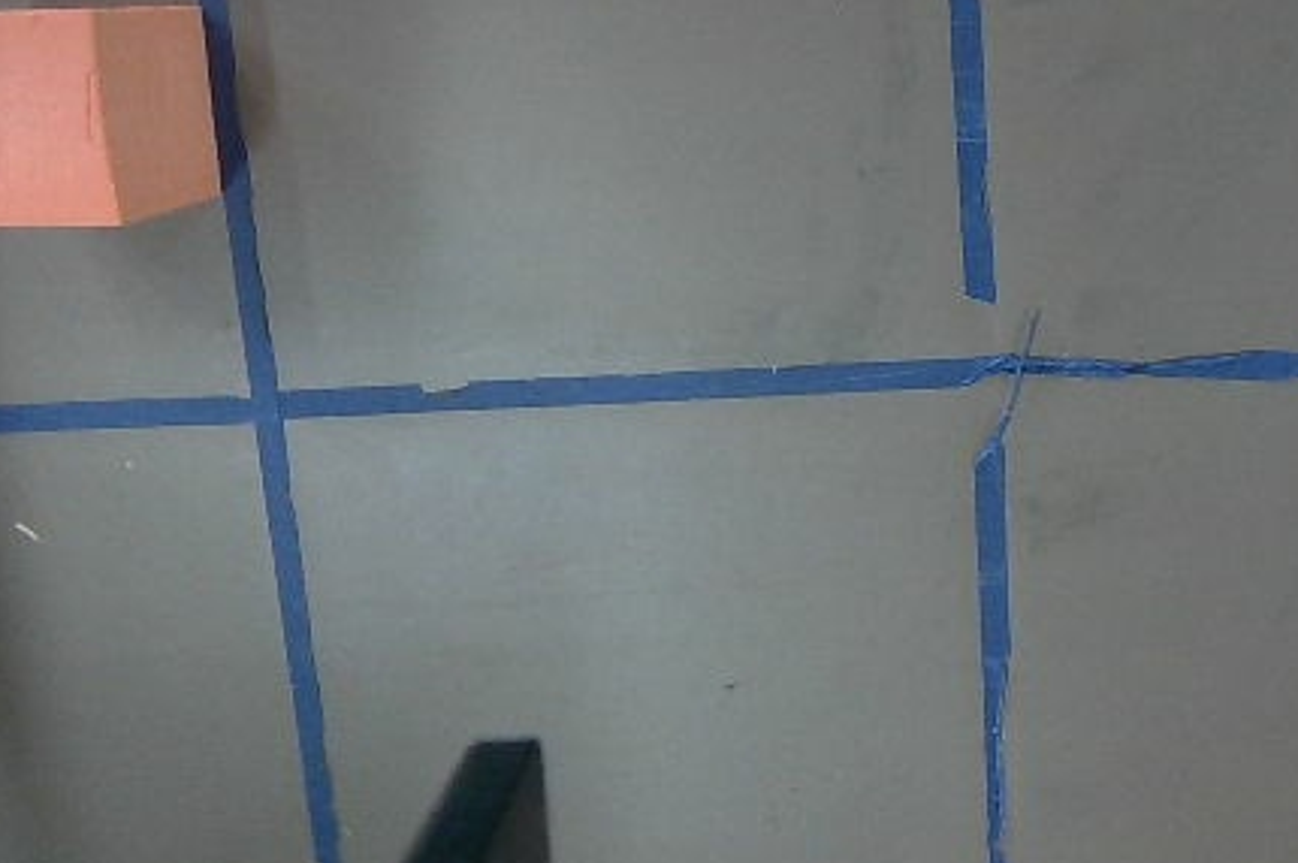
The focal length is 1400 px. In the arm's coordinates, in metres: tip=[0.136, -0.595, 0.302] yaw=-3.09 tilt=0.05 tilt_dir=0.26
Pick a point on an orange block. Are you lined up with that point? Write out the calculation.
Orange block: pixel (64, 119)
Going straight down, the gripper lands at: (948, 331)
Error right in the image ≈ -0.251 m
Error up in the image ≈ 0.077 m
Image right, in the arm's axes = (cos(yaw), sin(yaw)) = (cos(-3.09), sin(-3.09)) = (-0.999, -0.052)
Image up, in the arm's axes = (-sin(yaw), cos(yaw)) = (0.052, -0.999)
Move = error right * image right + error up * image up = -0.251 * (-0.999, -0.052) + 0.077 * (0.052, -0.999) = (0.255, -0.064) m
Goal = tip + move = (0.136, -0.595) + (0.255, -0.064) = (0.391, -0.659) m
Distance to move = sqrt(0.255^2 + (-0.064)^2) = 0.263 m
Lined up (within 0.02 m)? 0.263 >= 0.02, so no
